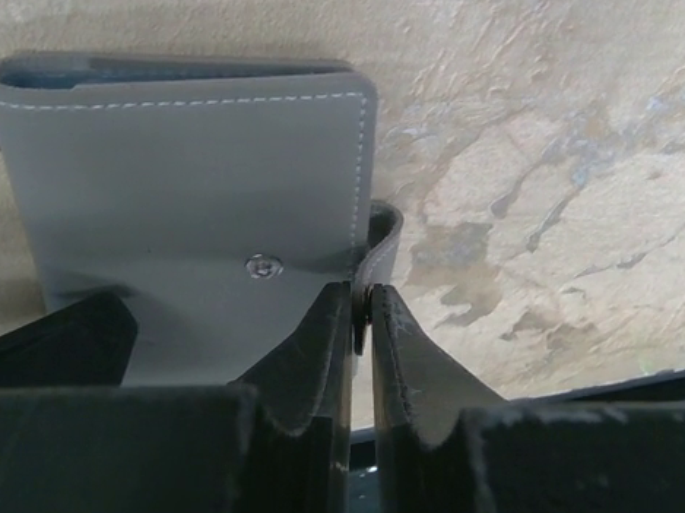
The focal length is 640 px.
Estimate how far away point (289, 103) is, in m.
0.126
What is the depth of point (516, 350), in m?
0.233
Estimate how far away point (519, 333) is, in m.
0.227
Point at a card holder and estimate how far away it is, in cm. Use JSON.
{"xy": [190, 162], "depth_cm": 13.2}
